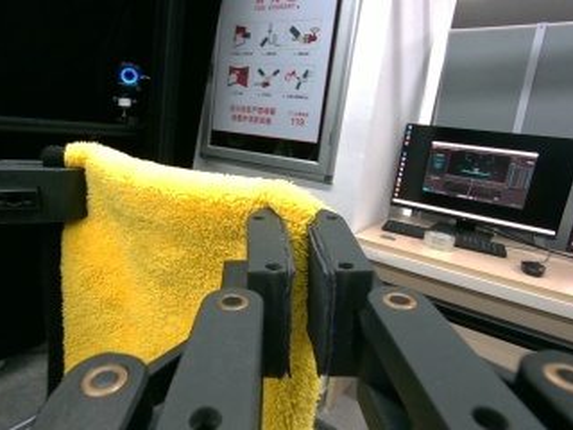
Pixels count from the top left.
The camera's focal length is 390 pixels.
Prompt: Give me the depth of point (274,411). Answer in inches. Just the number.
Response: 3.6

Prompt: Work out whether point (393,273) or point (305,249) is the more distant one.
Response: point (393,273)

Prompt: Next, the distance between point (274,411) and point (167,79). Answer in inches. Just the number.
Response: 58.7

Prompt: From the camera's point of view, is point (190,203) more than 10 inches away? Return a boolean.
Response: false

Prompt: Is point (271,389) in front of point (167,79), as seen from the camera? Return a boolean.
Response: true

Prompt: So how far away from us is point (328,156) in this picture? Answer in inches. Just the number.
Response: 55.9

